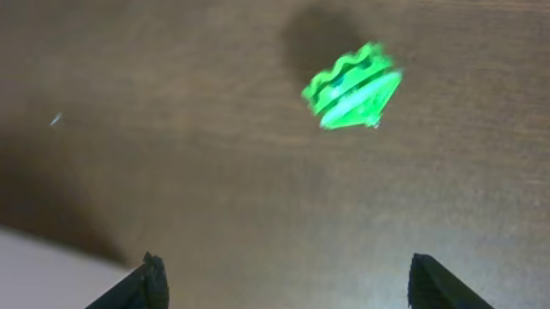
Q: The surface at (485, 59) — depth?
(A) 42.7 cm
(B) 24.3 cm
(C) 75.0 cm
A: B
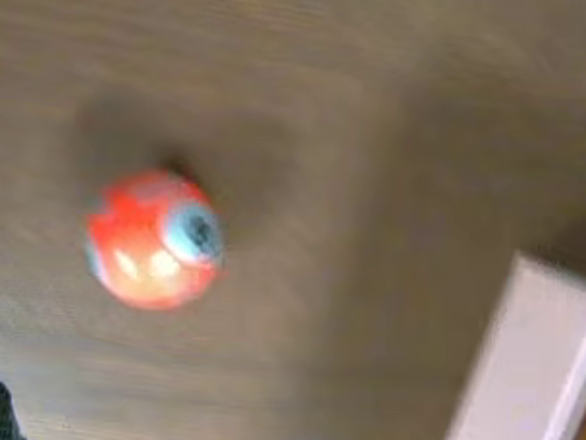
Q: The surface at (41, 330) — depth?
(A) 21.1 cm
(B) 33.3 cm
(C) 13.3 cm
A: B
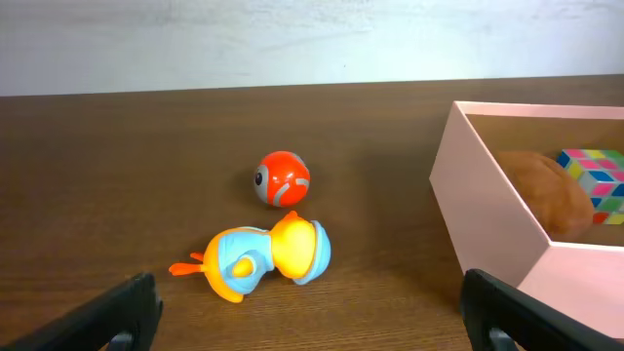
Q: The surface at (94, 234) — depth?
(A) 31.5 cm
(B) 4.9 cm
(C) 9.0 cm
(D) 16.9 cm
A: A
